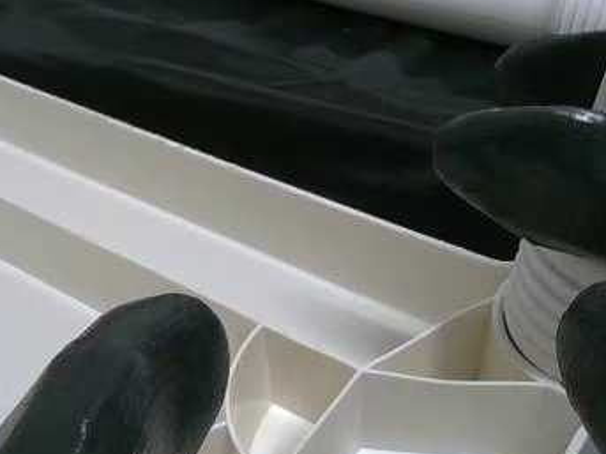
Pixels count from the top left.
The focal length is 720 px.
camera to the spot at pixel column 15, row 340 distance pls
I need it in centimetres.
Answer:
roughly 22.5 cm
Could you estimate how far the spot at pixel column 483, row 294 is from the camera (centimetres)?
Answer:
roughly 20.3 cm
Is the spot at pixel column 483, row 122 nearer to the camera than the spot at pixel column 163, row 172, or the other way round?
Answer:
the spot at pixel column 483, row 122
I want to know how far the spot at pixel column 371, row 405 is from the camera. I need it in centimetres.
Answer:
roughly 17.8 cm
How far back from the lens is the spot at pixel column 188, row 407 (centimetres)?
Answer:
roughly 8.6 cm
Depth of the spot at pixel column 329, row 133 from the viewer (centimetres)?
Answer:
roughly 29.4 cm
